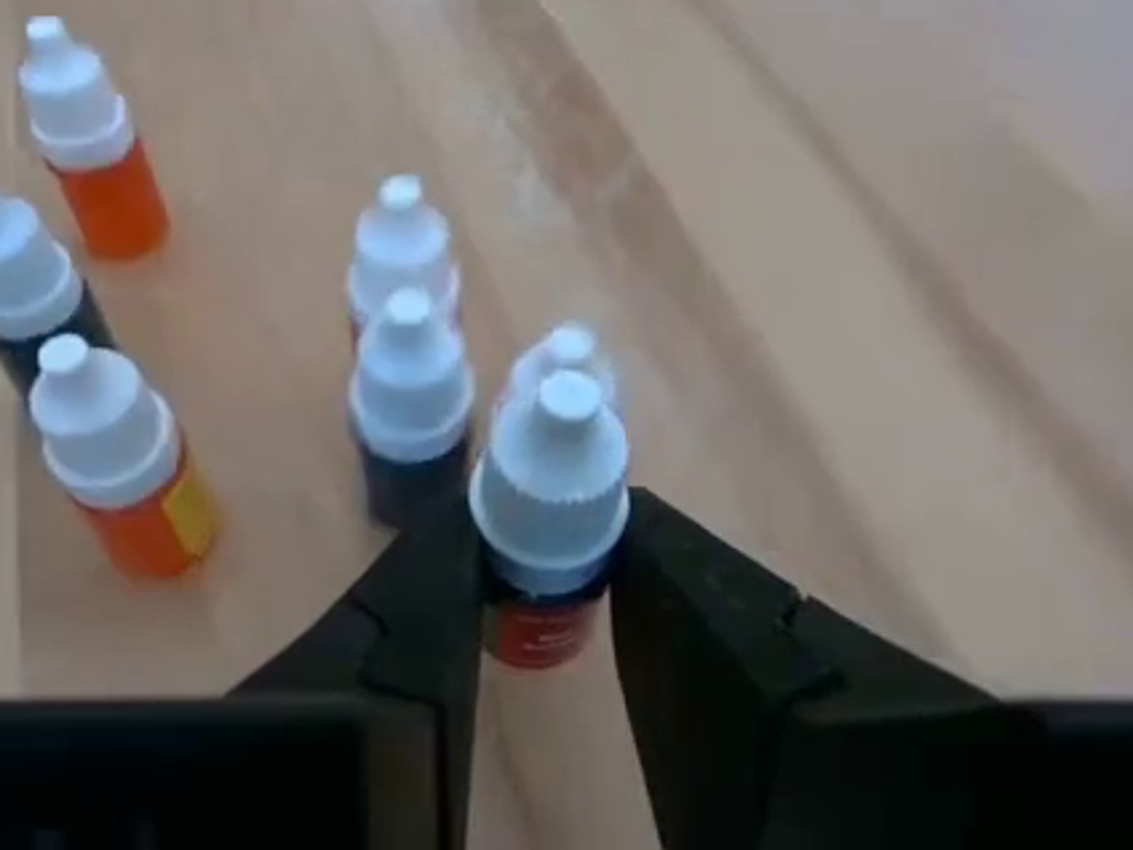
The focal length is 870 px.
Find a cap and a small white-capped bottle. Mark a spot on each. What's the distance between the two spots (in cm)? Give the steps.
Cap: at (410, 386), depth ~ 11.6 cm
Small white-capped bottle: at (118, 461), depth ~ 11.8 cm
Offset across the image ~ 4.1 cm
Depth offset = 11.8 - 11.6 = 0.2 cm
Straight-line distance = sqrt(offset across the image**2 + depth offset**2) = sqrt(4.1**2 + 0.2**2) = 4.1 cm
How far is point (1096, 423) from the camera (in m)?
0.163
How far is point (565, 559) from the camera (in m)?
0.093
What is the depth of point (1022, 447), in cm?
16.0
